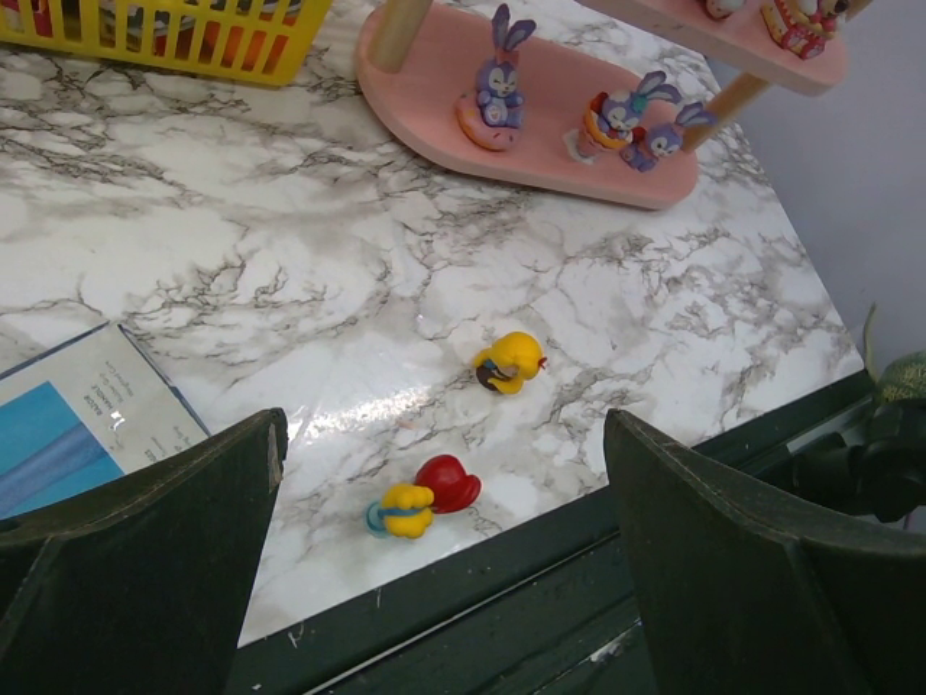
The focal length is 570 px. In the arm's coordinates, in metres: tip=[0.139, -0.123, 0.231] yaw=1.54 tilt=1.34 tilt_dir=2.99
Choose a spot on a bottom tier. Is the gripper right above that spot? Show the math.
Bottom tier: at (413, 100)
Going straight down, the gripper lands at: (278, 529)
Gap right in the image ≈ 0.055 m
Gap up in the image ≈ 0.336 m
Image right, in the arm's axes = (cos(yaw), sin(yaw)) = (cos(1.54), sin(1.54)) = (0.031, 1.000)
Image up, in the arm's axes = (-sin(yaw), cos(yaw)) = (-1.000, 0.031)
Move = gap right * image right + gap up * image up = 0.055 * (0.031, 1.000) + 0.336 * (-1.000, 0.031) = (-0.334, 0.065) m
Target = tip + move = (0.139, -0.123) + (-0.334, 0.065) = (-0.195, -0.058) m
Distance to move = sqrt((-0.334)^2 + 0.065^2) = 0.340 m
Lined up (within 0.02 m)? 0.340 >= 0.02, so no
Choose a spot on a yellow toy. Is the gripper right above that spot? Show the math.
Yellow toy: at (512, 361)
Going straight down, the gripper lands at: (278, 529)
Gap right in the image ≈ 0.133 m
Gap up in the image ≈ 0.113 m
Image right, in the arm's axes = (cos(yaw), sin(yaw)) = (cos(1.54), sin(1.54)) = (0.031, 1.000)
Image up, in the arm's axes = (-sin(yaw), cos(yaw)) = (-1.000, 0.031)
Move = gap right * image right + gap up * image up = 0.133 * (0.031, 1.000) + 0.113 * (-1.000, 0.031) = (-0.109, 0.137) m
Target = tip + move = (0.139, -0.123) + (-0.109, 0.137) = (0.030, 0.014) m
Distance to move = sqrt((-0.109)^2 + 0.137^2) = 0.175 m
Lined up (within 0.02 m)? 0.175 >= 0.02, so no
